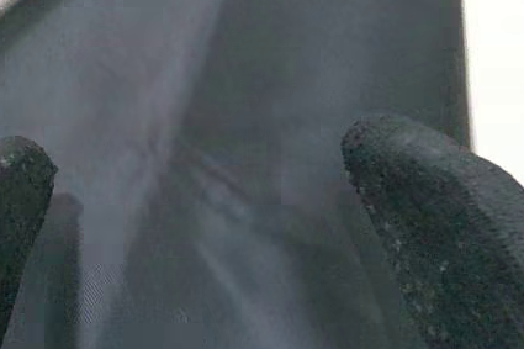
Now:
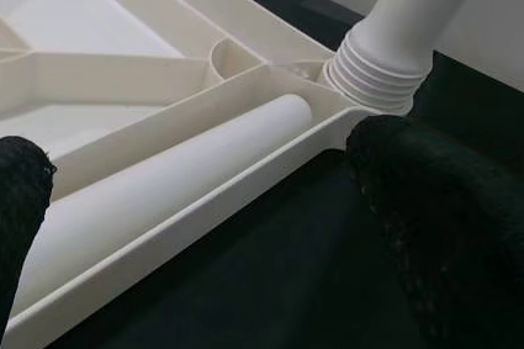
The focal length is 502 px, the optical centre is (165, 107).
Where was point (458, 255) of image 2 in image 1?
on the gripper
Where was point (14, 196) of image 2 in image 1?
on the gripper
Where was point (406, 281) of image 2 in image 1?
on the gripper
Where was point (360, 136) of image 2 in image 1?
on the gripper
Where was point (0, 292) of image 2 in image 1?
on the gripper
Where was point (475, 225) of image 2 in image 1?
on the gripper
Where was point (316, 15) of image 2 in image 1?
out of view
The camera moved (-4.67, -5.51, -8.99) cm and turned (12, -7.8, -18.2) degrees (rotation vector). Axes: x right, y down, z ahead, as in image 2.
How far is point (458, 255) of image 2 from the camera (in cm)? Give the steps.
Match in image 1: it moves with the camera, so can't triangulate
Depth by eye ≈ 6.9 cm
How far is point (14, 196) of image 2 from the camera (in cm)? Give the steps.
Match in image 1: it moves with the camera, so can't triangulate
Depth by eye ≈ 8.0 cm
